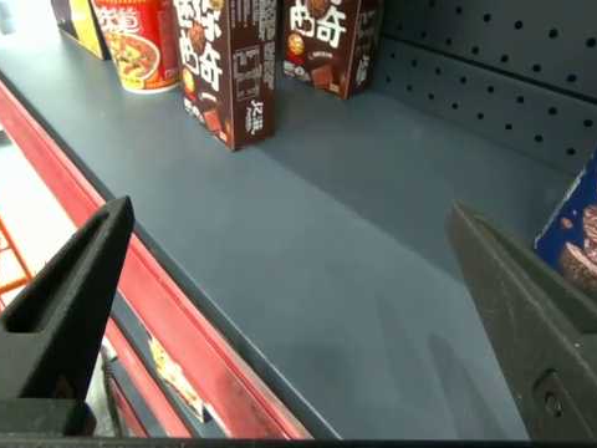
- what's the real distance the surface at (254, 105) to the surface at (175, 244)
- about 14 cm
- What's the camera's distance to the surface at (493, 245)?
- about 11 cm
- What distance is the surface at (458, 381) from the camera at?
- about 22 cm
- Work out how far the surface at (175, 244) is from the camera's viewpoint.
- about 28 cm
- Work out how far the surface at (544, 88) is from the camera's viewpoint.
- about 36 cm
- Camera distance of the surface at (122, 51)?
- about 40 cm
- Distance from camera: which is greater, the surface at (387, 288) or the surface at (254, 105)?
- the surface at (254, 105)
